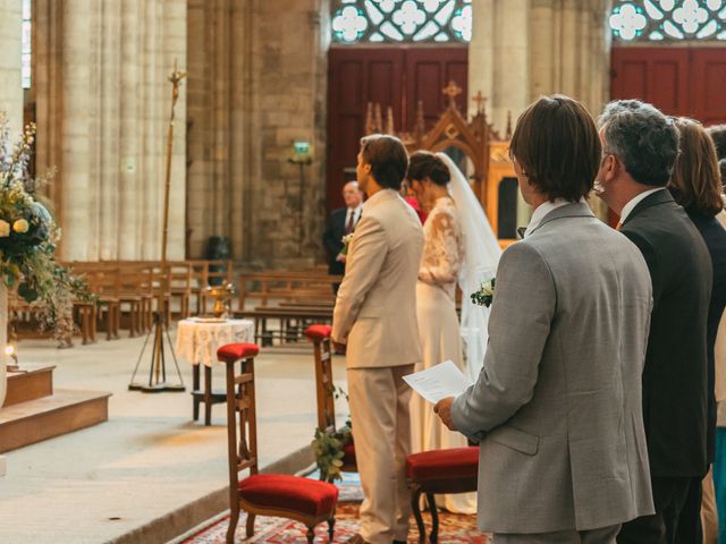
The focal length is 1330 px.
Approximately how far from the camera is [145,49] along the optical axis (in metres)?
19.8

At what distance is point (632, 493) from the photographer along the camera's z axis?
118 inches

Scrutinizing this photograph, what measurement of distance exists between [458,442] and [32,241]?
2478mm

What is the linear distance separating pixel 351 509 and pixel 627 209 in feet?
12.8

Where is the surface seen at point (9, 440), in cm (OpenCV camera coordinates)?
(-211, 100, 793)

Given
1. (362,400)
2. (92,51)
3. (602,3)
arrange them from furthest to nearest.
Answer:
(602,3) → (92,51) → (362,400)

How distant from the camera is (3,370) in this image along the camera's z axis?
23.3 feet

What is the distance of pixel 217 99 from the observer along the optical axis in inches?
982

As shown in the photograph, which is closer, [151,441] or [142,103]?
[151,441]

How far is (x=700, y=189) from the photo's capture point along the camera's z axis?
156 inches

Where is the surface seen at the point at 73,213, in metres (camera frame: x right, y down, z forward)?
(-3.97, -0.80, 18.25)

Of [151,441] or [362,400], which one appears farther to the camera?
[151,441]

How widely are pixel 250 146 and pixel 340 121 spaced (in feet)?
7.39

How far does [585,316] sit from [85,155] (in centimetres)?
1612

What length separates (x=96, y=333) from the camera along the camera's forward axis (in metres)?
16.7

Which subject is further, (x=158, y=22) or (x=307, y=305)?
(x=158, y=22)

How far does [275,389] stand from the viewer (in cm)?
1122

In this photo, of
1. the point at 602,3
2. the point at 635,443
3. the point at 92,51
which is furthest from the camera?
the point at 602,3

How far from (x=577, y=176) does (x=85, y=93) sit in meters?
16.1

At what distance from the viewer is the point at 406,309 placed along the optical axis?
576cm

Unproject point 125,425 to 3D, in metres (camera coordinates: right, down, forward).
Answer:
(-1.61, 1.04, 9.03)

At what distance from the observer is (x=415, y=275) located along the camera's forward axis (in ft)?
19.2

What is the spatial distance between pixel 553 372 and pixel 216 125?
22352 mm
